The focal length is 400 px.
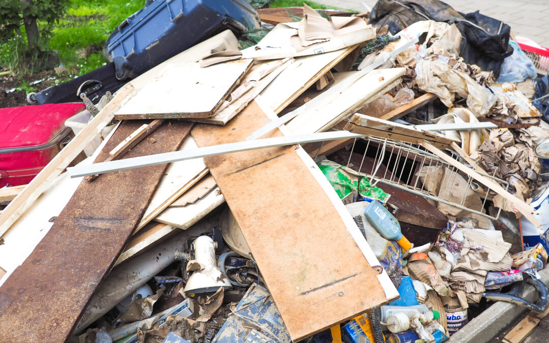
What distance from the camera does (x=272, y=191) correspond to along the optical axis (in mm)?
2443

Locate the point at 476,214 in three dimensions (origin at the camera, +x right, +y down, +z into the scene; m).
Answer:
(1.56, 0.33, 3.05)

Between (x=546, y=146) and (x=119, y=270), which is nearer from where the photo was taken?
(x=119, y=270)

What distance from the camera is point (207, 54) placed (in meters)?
4.01

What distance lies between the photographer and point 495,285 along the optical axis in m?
2.78

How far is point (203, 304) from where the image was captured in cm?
248

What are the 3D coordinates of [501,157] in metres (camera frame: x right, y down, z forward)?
(1.94, -0.12, 3.38)

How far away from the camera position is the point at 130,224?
245 cm

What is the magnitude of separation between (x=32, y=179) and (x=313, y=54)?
105 inches

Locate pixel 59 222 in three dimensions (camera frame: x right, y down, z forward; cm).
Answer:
(-137, 33, 253)

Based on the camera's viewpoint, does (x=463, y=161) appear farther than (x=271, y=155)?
Yes

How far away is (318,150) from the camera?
3.08 m

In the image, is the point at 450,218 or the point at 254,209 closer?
the point at 254,209

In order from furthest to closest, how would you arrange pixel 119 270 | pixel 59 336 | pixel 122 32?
pixel 122 32 → pixel 119 270 → pixel 59 336

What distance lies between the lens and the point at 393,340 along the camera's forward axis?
2365mm

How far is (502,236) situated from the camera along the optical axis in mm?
3111

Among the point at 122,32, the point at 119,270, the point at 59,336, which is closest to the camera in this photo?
the point at 59,336

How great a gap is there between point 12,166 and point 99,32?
13.1 ft

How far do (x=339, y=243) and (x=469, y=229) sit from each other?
1365 mm

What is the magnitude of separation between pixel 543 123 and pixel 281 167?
9.87ft

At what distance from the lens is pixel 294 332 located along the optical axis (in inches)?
72.8

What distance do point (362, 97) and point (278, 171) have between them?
1.00 m

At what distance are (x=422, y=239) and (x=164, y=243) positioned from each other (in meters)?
1.89
